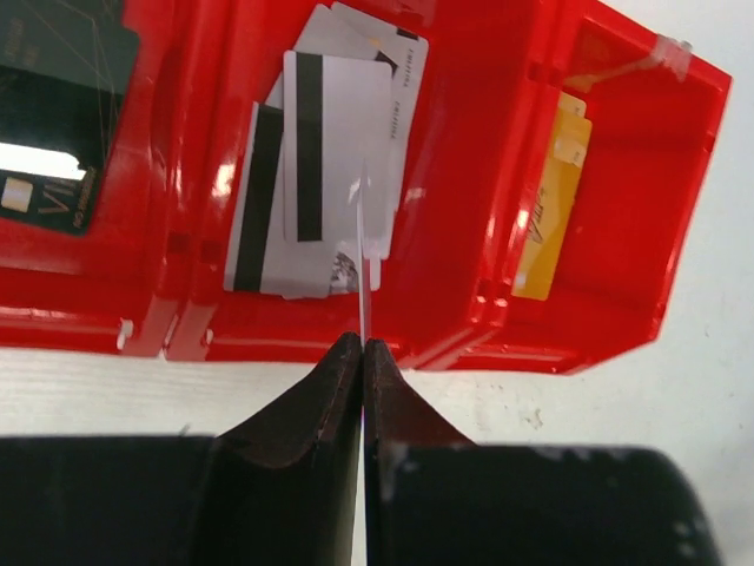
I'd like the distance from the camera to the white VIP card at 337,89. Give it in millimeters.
Depth: 237 millimeters.
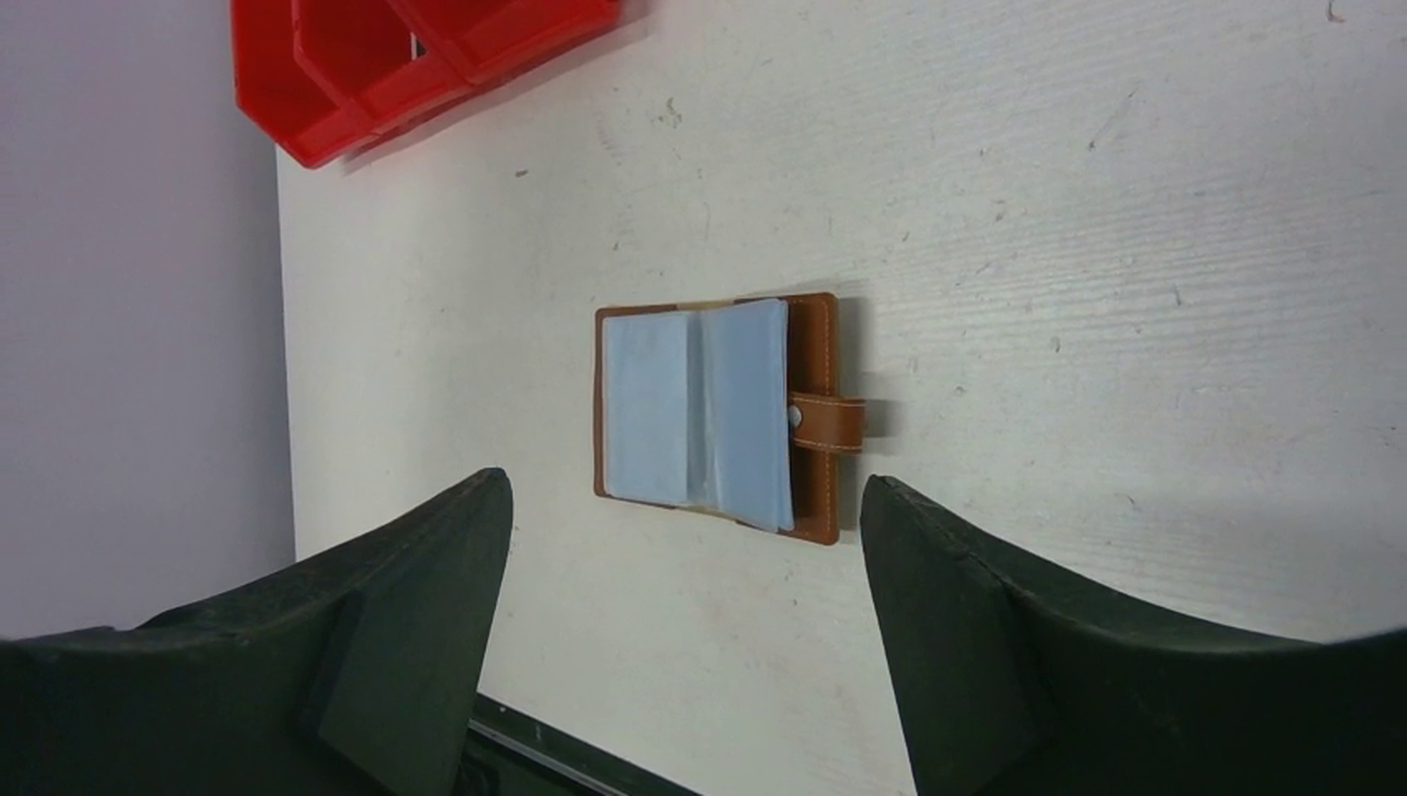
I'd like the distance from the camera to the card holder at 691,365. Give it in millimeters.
Depth: 348 millimeters.
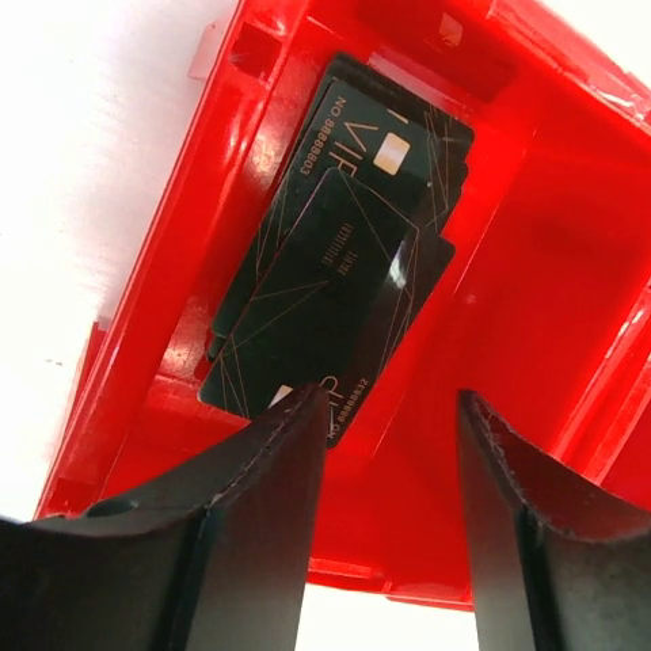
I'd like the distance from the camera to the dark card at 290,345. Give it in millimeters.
Depth: 194 millimeters.
